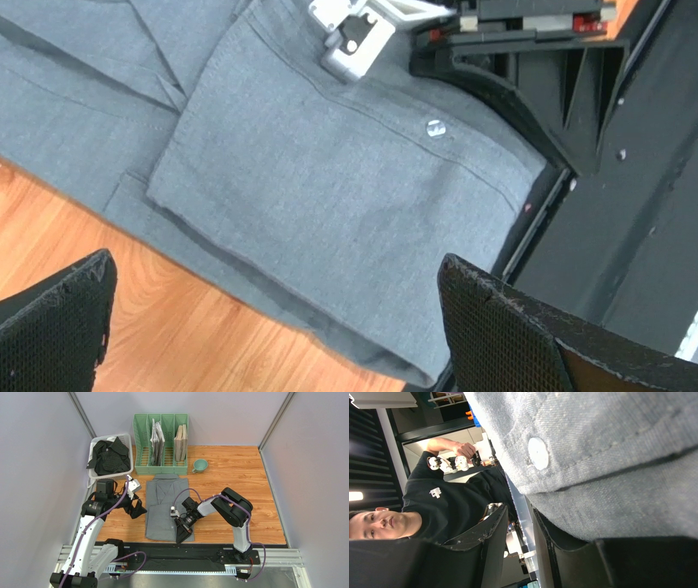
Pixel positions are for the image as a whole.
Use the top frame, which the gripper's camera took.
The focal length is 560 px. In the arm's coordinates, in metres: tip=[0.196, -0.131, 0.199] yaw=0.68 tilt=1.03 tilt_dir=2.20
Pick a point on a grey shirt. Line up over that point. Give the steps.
Grey shirt: pixel (301, 168)
Where the gripper would land: (252, 278)
Offset right in the image ≈ 0.029 m
Offset up in the image ≈ 0.066 m
Image right, in the arm's axes = (cos(yaw), sin(yaw)) = (cos(0.68), sin(0.68)) = (0.778, 0.629)
Image up, in the arm's axes = (-sin(yaw), cos(yaw)) = (-0.629, 0.778)
Move = offset right · image right + offset up · image up = 0.029 · (0.778, 0.629) + 0.066 · (-0.629, 0.778) = (-0.019, 0.070) m
Goal = tip + move = (0.196, -0.131) + (-0.019, 0.070) = (0.177, -0.061) m
Length of the move = √((-0.019)² + 0.070²) = 0.073 m
Lined up already (within 0.02 m)? 0.073 ≥ 0.02, so no
